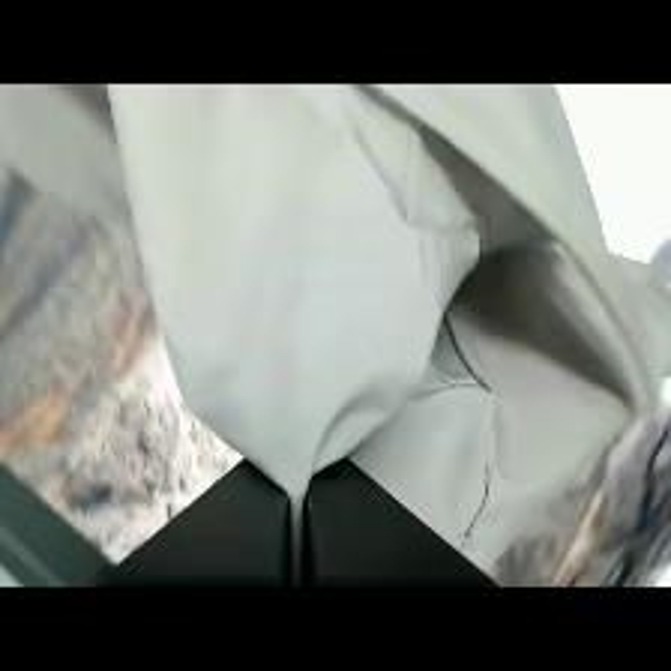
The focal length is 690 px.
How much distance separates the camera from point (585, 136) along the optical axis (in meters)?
0.52
